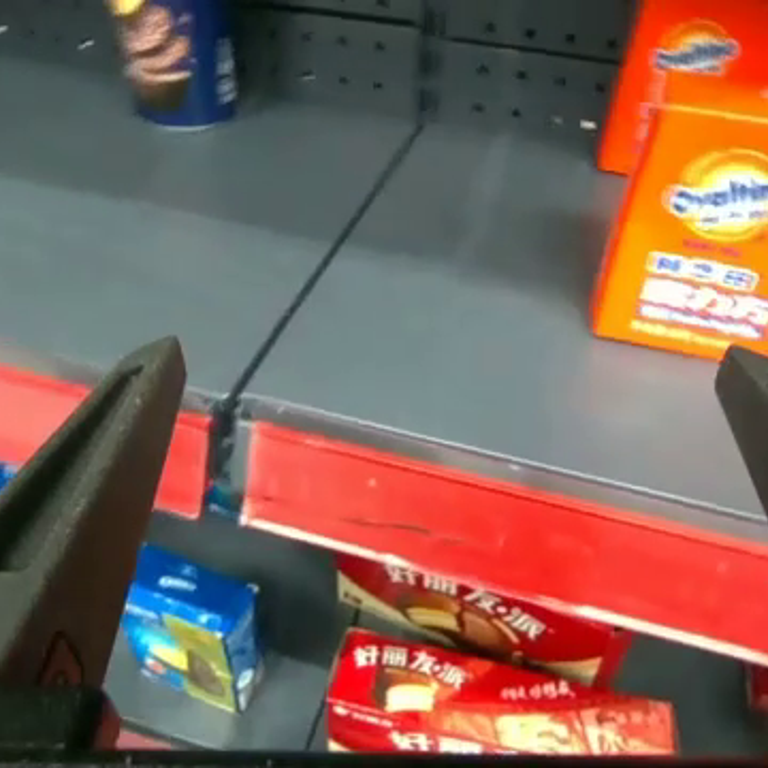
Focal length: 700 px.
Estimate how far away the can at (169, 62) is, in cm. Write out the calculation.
True span ≈ 6.4 cm
Edge pixels: (125, 67), (234, 57)
Apparent span = sqrt((234 - 125)^2 + (67 - 57)^2) = 109 px
Distance = focal length * true span / apparent span = 700 * 6.4 / 109 = 41.1 cm
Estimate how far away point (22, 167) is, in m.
0.392
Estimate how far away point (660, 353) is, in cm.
30.1
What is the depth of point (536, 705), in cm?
47.4
